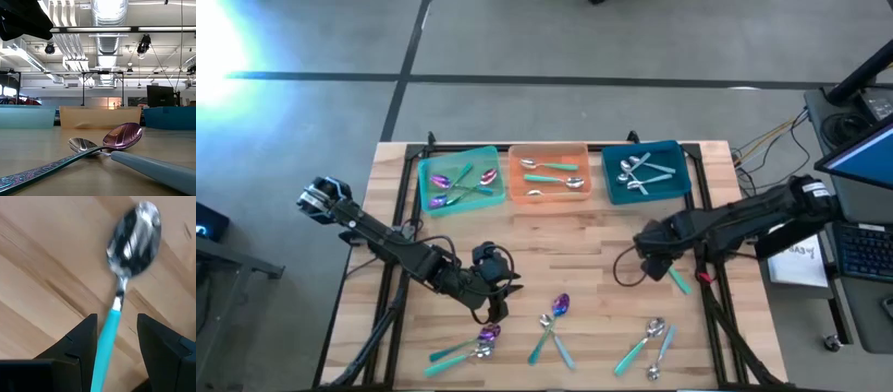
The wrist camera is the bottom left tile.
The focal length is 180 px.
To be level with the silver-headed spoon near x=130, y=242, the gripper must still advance 4.0 cm.
